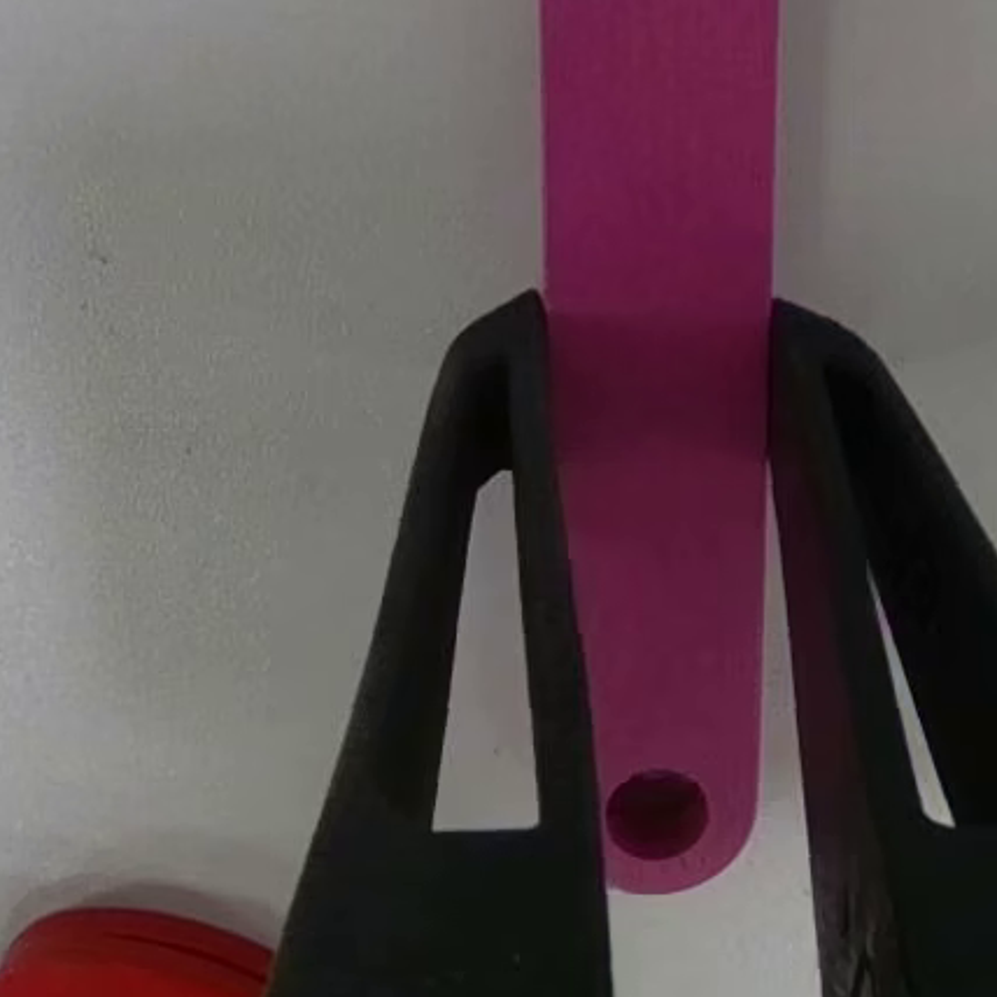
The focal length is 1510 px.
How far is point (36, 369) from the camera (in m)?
0.13
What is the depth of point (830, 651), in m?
0.09
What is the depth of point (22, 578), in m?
0.14
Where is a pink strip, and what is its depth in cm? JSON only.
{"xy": [655, 350], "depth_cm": 11.3}
